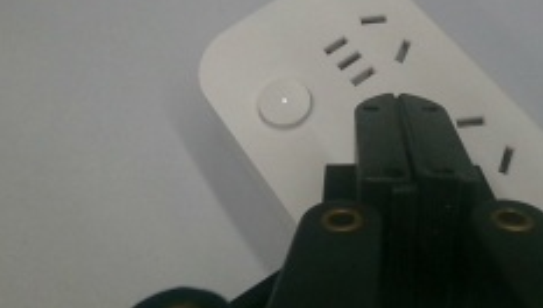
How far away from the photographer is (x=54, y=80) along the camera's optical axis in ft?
0.616

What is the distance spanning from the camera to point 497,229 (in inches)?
2.58

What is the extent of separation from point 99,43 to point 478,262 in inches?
6.47

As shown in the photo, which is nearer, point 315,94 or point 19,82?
point 315,94

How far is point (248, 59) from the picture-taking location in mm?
145

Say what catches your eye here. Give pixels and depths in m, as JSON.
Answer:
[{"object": "strip", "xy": [315, 73], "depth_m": 0.141}]

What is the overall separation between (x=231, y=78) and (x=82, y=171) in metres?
0.064

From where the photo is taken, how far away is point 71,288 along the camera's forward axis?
16.1 cm

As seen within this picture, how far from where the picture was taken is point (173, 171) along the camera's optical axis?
0.170 m

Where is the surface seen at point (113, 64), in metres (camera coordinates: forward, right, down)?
(0.187, -0.056, -0.032)

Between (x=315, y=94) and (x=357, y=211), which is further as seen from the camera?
(x=315, y=94)

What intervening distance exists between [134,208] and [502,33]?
5.50 inches

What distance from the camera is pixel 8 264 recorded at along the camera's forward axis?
166mm

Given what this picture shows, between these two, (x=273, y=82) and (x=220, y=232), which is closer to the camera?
(x=273, y=82)

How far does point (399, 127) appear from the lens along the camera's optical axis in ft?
0.281

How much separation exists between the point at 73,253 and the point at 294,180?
0.250 ft

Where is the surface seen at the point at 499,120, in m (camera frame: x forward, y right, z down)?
(0.129, 0.061, -0.009)

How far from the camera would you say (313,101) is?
138 millimetres
